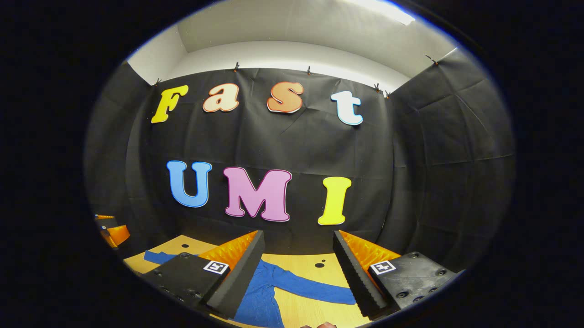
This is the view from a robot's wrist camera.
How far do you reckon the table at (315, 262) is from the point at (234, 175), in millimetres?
746 millimetres or so.
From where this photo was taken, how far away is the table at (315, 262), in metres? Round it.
Roughly 0.70 metres.
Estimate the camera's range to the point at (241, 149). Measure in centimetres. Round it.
Roughly 75 centimetres.
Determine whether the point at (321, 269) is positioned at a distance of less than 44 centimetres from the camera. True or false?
false
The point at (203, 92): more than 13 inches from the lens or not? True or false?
true
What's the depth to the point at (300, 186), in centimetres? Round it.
Depth: 75 centimetres.
